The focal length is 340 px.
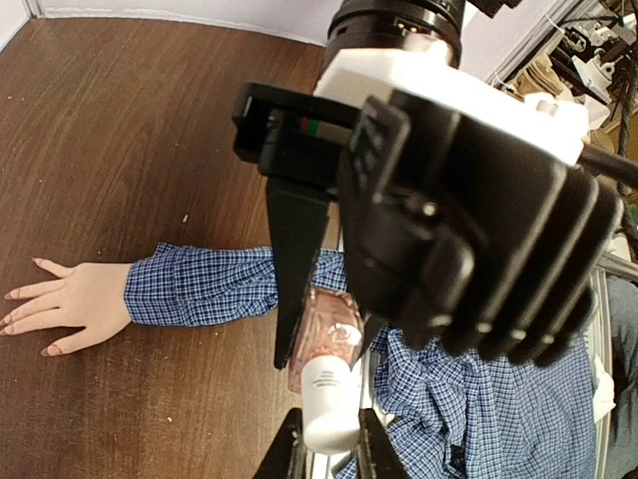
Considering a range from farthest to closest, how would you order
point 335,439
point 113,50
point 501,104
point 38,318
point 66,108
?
point 113,50, point 66,108, point 38,318, point 335,439, point 501,104

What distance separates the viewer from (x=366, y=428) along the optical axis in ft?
0.258

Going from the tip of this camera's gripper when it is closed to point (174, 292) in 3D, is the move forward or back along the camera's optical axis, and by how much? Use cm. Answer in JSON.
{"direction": "forward", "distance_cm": 19.1}

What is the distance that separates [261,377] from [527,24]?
703mm

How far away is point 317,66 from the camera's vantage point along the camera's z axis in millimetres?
496

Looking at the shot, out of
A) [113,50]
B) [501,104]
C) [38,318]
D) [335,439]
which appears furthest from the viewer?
[113,50]

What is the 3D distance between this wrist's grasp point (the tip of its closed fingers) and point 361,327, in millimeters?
37

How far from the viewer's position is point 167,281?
28.4cm

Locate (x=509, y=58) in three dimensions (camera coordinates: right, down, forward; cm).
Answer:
(35.5, -37.3, 51.8)

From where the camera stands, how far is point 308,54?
0.501 m

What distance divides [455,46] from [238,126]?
9.5cm

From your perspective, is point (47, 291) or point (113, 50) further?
point (113, 50)

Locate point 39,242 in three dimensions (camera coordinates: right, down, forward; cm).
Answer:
(-35.0, -0.8, 30.4)

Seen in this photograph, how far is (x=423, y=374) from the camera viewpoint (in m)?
0.304

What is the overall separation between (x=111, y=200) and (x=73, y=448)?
0.960 ft

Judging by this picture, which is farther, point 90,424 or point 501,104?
point 90,424

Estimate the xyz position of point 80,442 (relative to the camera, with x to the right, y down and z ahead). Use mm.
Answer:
(-267, 208, 253)

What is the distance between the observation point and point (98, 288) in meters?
0.286

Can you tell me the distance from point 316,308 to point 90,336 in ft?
0.975

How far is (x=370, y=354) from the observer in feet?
1.220

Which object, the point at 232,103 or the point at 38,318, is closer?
the point at 38,318

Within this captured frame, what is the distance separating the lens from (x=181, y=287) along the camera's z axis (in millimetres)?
287

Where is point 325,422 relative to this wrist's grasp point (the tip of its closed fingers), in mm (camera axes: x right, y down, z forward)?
(-2, -8, -14)

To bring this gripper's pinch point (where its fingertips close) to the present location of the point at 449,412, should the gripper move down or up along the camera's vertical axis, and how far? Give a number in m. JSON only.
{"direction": "down", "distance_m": 0.117}

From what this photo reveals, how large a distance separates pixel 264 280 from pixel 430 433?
24.9 cm

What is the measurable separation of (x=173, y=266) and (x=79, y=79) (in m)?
0.386

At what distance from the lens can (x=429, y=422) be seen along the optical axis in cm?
31.5
